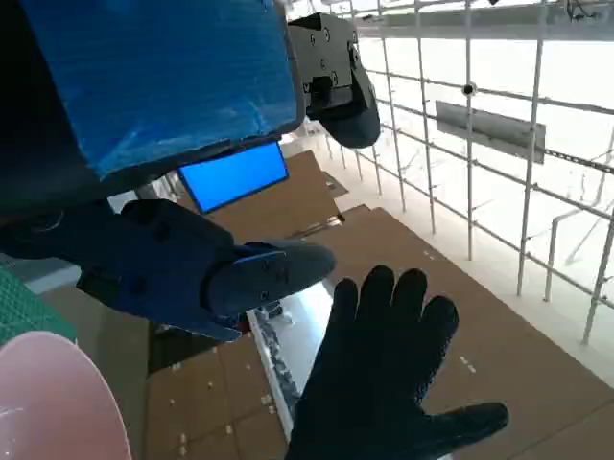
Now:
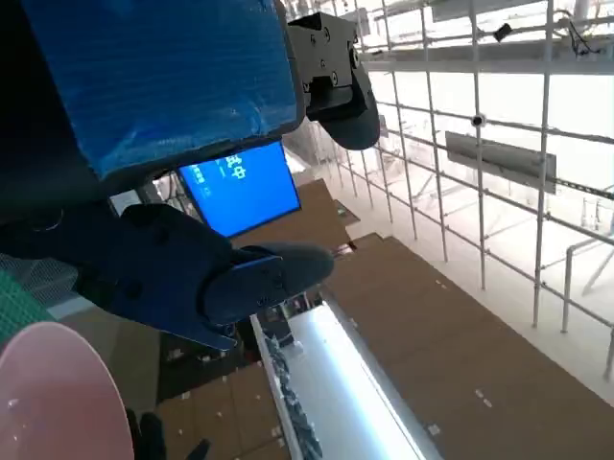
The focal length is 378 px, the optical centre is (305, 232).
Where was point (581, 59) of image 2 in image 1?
[576, 24]
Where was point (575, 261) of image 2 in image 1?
[560, 231]
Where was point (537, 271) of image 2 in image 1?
[523, 242]
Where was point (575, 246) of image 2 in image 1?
[560, 217]
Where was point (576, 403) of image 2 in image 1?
[555, 368]
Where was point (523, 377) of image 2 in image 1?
[506, 343]
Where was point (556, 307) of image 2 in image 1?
[540, 276]
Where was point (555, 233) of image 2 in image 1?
[542, 203]
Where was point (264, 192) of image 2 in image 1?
[250, 161]
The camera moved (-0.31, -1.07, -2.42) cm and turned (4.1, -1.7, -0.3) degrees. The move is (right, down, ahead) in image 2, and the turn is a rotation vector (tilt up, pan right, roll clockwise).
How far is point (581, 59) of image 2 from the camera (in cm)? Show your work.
In image 1: (576, 24)
Lens distortion: small
Corrected for the turn = (576, 24) rotated by (-4.1, 1.7, 0.3) degrees = (584, 55)
Shift in y = 55 − 59 = -4 px, too small to triangulate
Depth by eye ≈ 226.4 cm
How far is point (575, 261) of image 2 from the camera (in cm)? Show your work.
In image 1: (560, 231)
Lens distortion: small
Corrected for the turn = (560, 231) rotated by (-4.1, 1.7, 0.3) degrees = (577, 260)
Shift in x = 577 − 575 = 2 px, too small to triangulate
Depth by eye ≈ 299.9 cm
